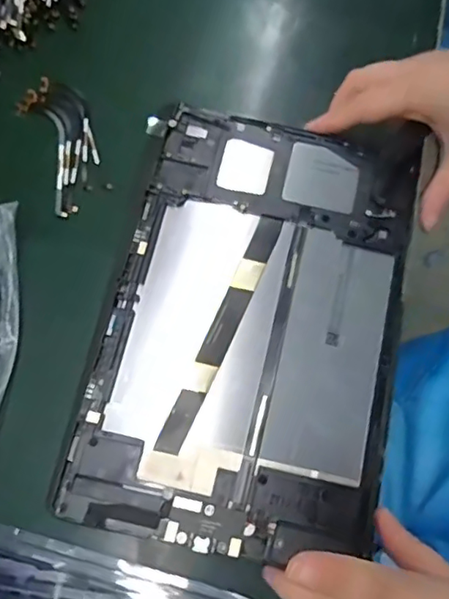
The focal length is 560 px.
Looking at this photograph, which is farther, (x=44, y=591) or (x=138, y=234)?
(x=138, y=234)

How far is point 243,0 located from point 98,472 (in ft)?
1.106

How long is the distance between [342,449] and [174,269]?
0.539 feet

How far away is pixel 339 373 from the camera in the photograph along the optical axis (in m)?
0.289

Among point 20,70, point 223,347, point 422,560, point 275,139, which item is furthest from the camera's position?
point 20,70

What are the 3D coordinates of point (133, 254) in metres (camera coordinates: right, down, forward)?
(-0.049, -0.024, 0.310)

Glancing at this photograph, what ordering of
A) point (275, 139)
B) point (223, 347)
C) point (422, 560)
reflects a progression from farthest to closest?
point (275, 139) → point (223, 347) → point (422, 560)

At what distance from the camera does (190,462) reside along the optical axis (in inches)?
10.68

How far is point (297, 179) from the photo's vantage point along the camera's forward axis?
0.330 meters

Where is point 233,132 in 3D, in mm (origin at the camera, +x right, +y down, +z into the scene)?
(6, -98, 340)

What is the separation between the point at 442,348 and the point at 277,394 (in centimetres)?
21.8

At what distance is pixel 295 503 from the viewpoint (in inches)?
10.34

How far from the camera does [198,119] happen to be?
342 millimetres

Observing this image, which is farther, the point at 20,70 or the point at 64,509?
the point at 20,70

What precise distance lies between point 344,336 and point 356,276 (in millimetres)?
37

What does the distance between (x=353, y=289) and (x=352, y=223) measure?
4.0 centimetres

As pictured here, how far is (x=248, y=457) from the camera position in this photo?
270 mm

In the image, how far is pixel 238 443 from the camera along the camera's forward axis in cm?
27.5

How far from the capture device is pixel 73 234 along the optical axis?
0.341m

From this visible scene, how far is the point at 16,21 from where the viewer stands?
0.391 meters

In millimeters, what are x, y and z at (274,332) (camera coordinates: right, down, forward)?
(26, 18, 294)

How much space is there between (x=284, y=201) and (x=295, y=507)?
167 millimetres
